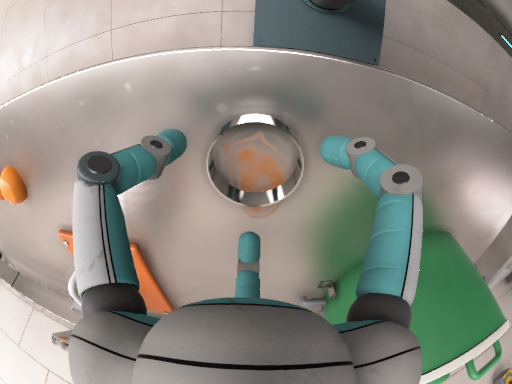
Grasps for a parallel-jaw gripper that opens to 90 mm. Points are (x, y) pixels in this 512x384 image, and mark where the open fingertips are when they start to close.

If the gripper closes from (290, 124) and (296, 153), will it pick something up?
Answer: No

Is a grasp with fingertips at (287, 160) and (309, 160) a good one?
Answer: Yes

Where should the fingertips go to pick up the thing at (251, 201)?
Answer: [[284, 160], [312, 161]]

